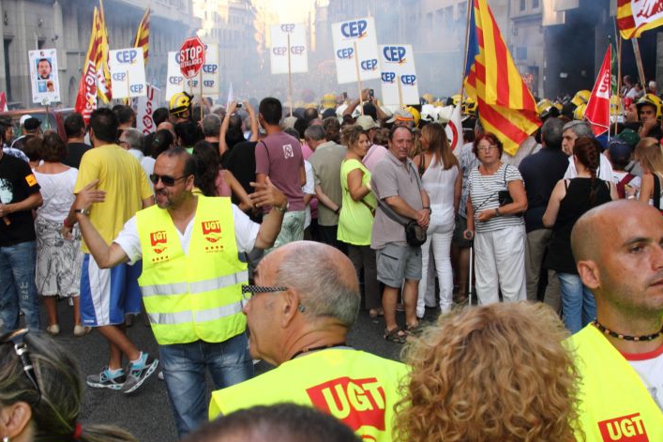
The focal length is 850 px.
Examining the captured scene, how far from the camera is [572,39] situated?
3540 cm

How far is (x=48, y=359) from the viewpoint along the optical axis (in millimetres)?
2411

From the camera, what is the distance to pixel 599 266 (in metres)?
2.90

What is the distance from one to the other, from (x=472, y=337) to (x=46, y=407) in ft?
3.97

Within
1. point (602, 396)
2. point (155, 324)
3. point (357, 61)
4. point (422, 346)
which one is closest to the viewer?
point (422, 346)

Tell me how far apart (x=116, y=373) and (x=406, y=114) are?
21.1ft

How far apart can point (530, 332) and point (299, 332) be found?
97 centimetres

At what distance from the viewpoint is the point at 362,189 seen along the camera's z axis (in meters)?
8.15

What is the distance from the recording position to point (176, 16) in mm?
68387

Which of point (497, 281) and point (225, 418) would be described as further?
point (497, 281)

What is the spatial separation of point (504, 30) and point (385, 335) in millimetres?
38049

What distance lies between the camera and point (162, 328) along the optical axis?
4.45m

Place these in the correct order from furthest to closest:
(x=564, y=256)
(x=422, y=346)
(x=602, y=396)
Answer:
(x=564, y=256) → (x=602, y=396) → (x=422, y=346)

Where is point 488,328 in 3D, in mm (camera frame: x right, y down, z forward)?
(375, 259, 2044)

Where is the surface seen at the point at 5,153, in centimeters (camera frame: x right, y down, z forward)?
(-291, -60, 746)

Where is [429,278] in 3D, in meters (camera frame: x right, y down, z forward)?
(1.00, 0.59, 8.74)

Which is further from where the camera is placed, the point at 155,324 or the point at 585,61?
the point at 585,61

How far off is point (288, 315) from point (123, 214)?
4234mm

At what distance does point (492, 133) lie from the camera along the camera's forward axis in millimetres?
7726

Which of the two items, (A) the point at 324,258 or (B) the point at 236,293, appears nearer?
(A) the point at 324,258

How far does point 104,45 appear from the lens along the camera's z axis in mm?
14206

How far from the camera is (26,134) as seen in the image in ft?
35.5

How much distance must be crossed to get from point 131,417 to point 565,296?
3.39 metres
